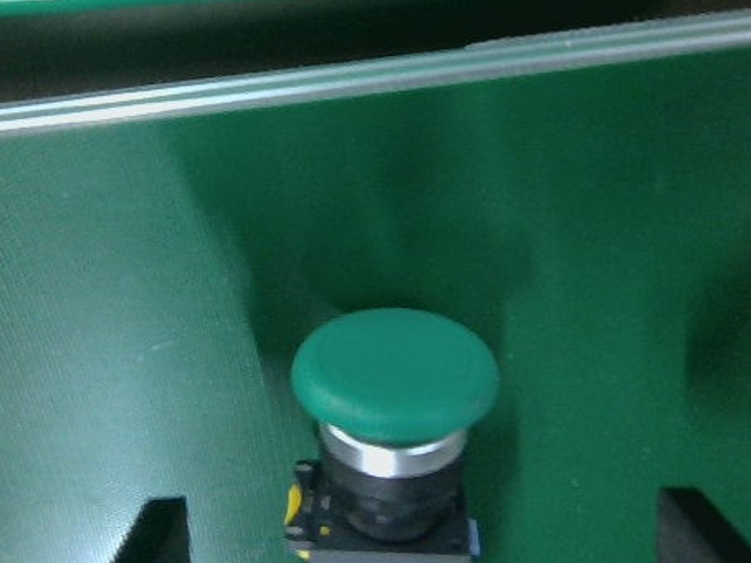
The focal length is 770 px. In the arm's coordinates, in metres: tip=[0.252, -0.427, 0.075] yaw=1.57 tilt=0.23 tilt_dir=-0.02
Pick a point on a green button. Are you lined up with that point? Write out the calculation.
Green button: pixel (396, 376)
Where the gripper would land: (417, 511)
Error right in the image: about -0.005 m
Error up in the image: about 0.037 m
Image right, in the arm's axes = (cos(yaw), sin(yaw)) = (cos(1.57), sin(1.57)) = (0.001, 1.000)
Image up, in the arm's axes = (-sin(yaw), cos(yaw)) = (-1.000, 0.001)
Move = error right * image right + error up * image up = -0.005 * (0.001, 1.000) + 0.037 * (-1.000, 0.001) = (-0.037, -0.005) m
Goal = tip + move = (0.252, -0.427) + (-0.037, -0.005) = (0.215, -0.432) m
Length of the move = sqrt((-0.037)^2 + (-0.005)^2) = 0.037 m
Lined up (within 0.02 m)? 0.037 >= 0.02, so no
